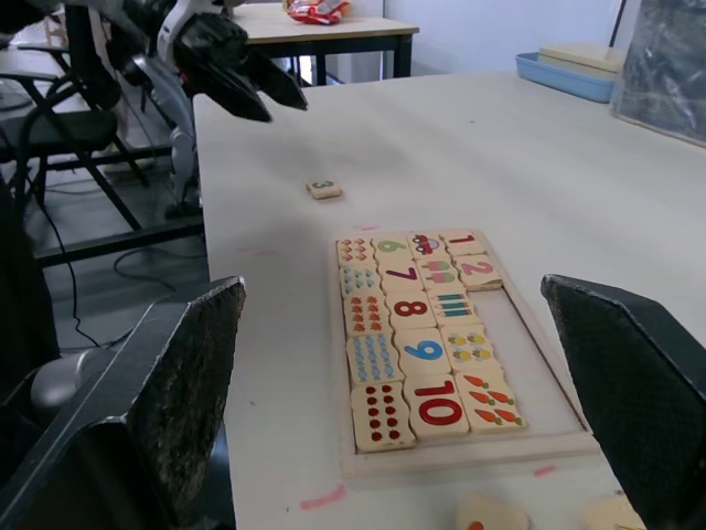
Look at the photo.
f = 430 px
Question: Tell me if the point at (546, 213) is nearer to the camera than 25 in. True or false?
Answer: True.

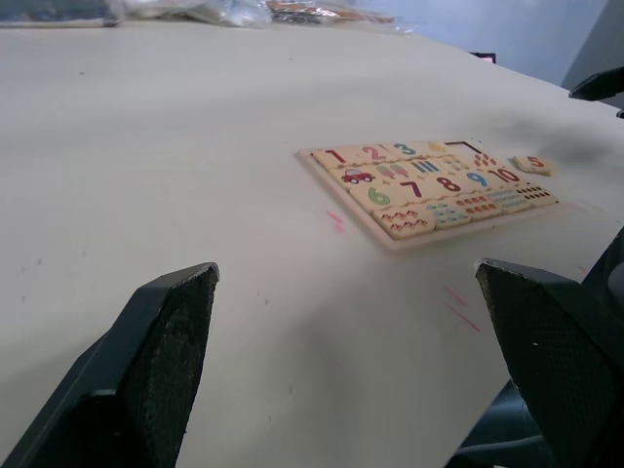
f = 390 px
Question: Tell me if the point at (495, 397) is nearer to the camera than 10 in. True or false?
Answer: True.

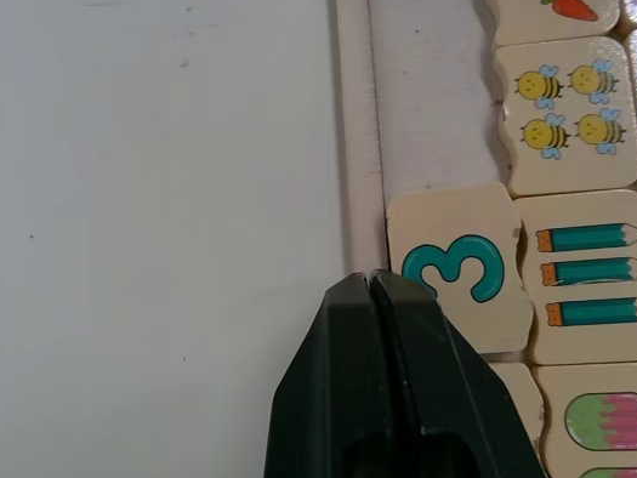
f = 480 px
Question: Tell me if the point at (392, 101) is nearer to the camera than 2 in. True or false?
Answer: False.

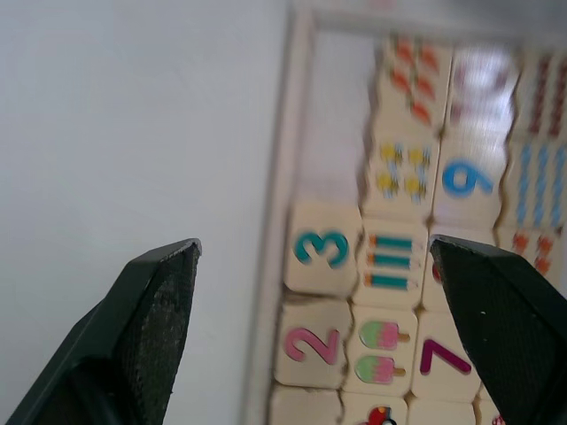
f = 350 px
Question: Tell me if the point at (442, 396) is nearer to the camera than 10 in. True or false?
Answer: True.

